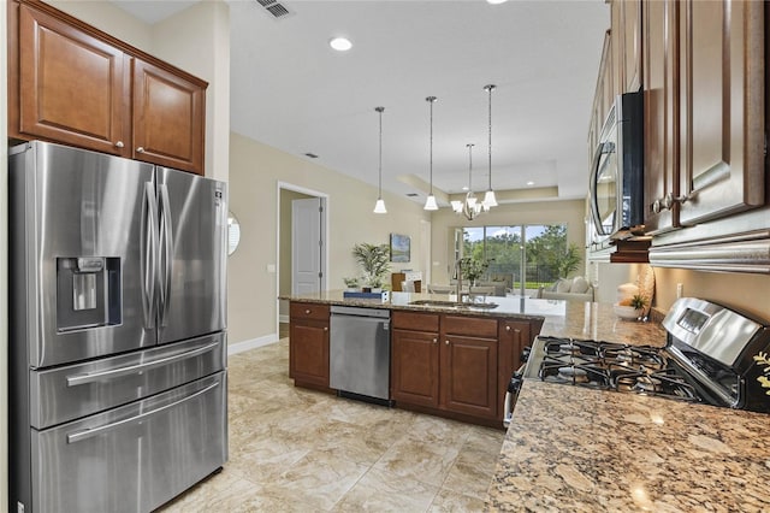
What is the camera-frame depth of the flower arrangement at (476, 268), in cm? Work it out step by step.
Edges: (459, 263), (489, 263)
True span across the line of sight ≈ 26.5 cm
Apparent span = 489 − 459 = 30 px
Focal length ≈ 390 px
Depth = focal length × true span / apparent span = 390 × 26.5 / 30 = 344.5 cm
